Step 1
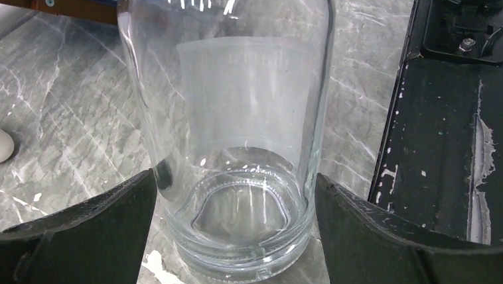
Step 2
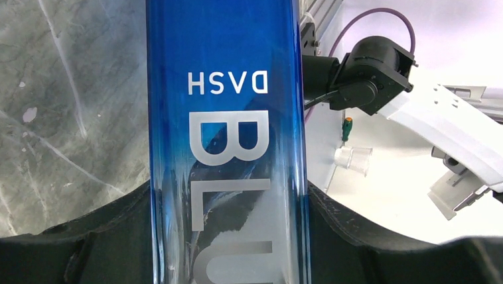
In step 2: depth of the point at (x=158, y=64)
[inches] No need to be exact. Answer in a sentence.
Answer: The distance from the camera to the point at (x=158, y=64) is 4 inches.
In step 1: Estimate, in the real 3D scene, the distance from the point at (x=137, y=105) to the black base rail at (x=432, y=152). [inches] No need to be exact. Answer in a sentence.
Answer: The point at (x=137, y=105) and the black base rail at (x=432, y=152) sit about 11 inches from each other.
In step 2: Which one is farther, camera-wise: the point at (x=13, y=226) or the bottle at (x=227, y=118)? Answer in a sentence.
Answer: Between the point at (x=13, y=226) and the bottle at (x=227, y=118), the object deeper in the scene is the point at (x=13, y=226).
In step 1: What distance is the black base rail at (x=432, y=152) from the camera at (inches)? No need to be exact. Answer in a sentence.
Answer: In camera coordinates, the black base rail at (x=432, y=152) has a depth of 9 inches.
